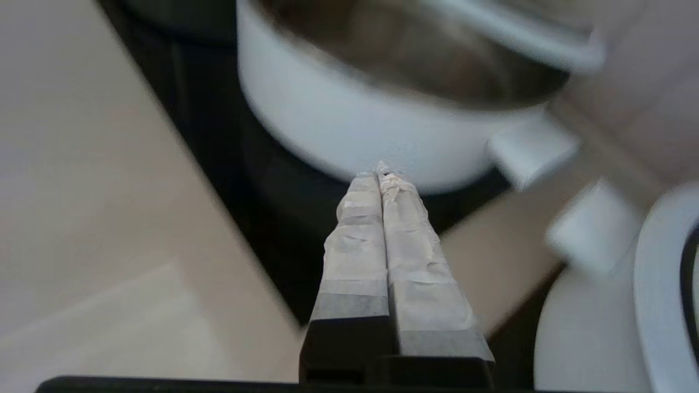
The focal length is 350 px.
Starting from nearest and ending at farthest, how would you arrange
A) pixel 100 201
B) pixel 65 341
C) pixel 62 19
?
pixel 65 341 → pixel 100 201 → pixel 62 19

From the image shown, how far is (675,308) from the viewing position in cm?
17.3

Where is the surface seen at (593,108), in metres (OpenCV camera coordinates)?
(0.304, -0.112, 0.437)

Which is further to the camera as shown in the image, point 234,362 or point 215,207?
point 215,207

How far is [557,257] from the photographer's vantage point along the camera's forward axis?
31.6 cm

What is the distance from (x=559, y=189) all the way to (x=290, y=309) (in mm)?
303

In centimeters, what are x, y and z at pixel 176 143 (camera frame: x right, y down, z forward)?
(-15.3, -4.8, 30.8)

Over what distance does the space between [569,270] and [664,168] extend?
0.749 ft

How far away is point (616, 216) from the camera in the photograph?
0.798ft

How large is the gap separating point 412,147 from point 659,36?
0.315 metres

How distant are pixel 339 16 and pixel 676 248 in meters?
0.392

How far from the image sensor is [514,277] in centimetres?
29.5

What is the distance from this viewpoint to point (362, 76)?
0.766 feet

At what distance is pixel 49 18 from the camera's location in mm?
359

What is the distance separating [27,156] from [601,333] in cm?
41.7

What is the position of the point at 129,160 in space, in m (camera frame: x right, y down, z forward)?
(-0.183, -0.031, 0.287)

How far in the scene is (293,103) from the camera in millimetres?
276

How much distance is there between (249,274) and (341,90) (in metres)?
0.148

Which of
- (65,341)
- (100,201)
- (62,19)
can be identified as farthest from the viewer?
(62,19)

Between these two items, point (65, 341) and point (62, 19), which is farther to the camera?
point (62, 19)

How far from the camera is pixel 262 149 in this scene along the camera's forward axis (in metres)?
0.322

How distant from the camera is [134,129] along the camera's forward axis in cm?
30.5

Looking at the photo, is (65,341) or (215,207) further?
(215,207)
